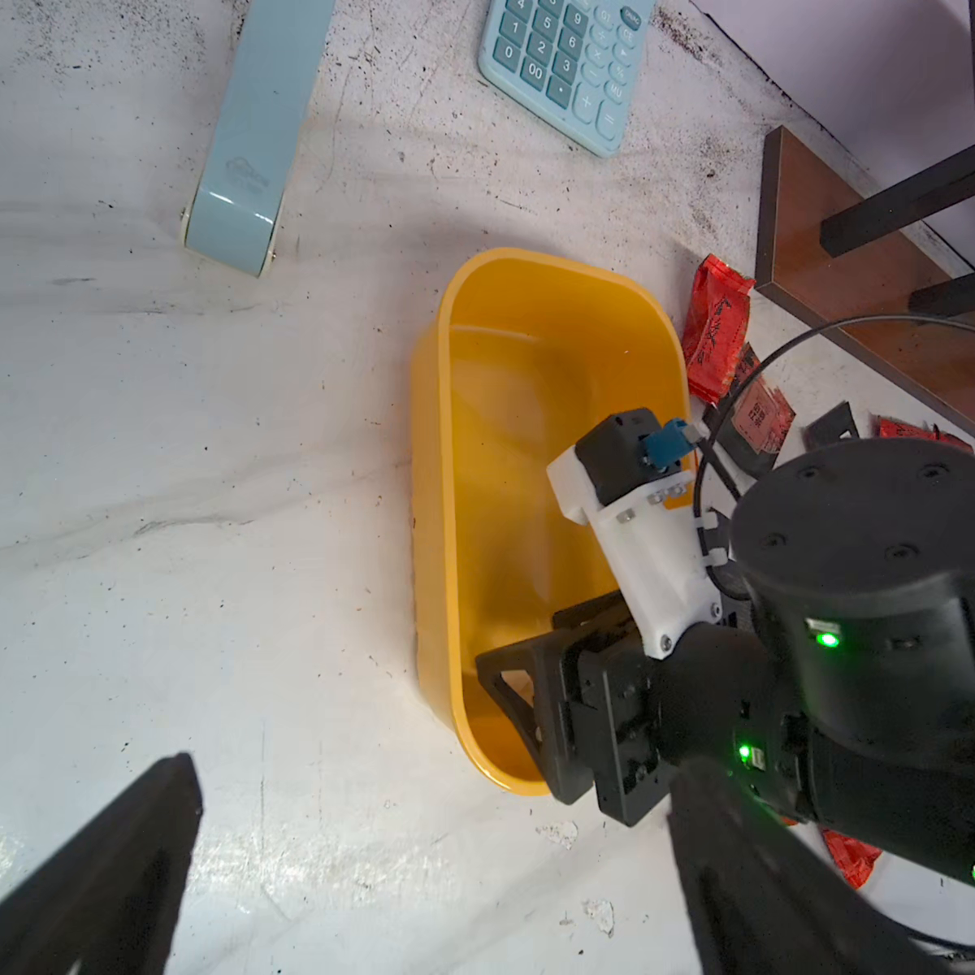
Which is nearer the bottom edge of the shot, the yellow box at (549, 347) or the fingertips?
The fingertips are closer to the bottom edge than the yellow box at (549, 347).
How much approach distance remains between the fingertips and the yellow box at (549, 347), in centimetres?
Approximately 29.4 centimetres.
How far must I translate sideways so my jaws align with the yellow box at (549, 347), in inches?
2.8 inches right, roughly.
